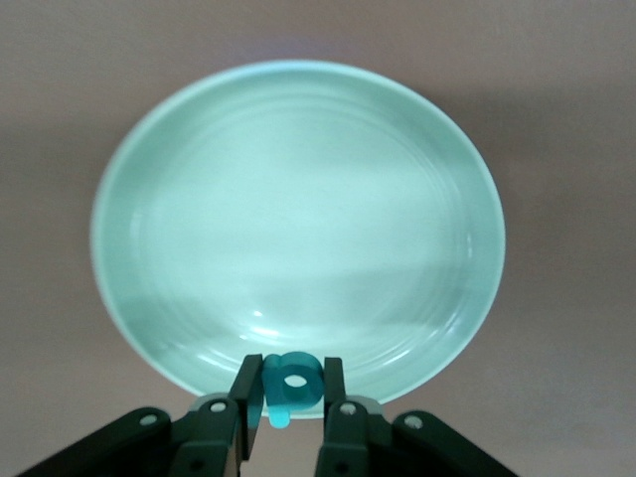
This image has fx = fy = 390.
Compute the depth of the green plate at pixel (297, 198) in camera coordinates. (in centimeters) 19.4 cm
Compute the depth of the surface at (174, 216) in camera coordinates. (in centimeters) 19.5 cm
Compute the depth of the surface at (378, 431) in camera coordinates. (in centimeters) 11.2 cm
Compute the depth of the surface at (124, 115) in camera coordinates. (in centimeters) 17.8 cm
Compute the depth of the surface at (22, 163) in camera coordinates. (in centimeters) 18.7 cm
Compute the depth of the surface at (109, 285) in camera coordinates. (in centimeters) 19.0 cm
